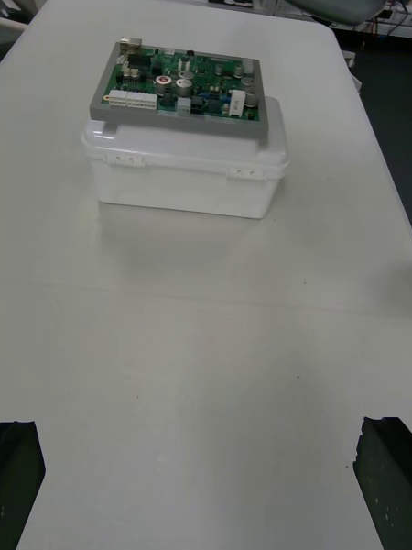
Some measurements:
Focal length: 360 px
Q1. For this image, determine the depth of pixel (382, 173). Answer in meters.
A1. 0.618

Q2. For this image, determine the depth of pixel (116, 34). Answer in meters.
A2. 0.795

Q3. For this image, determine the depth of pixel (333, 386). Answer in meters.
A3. 0.385

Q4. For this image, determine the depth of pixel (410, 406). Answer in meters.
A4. 0.382

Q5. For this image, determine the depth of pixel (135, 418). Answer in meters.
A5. 0.343

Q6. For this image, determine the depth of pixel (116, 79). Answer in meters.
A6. 0.416

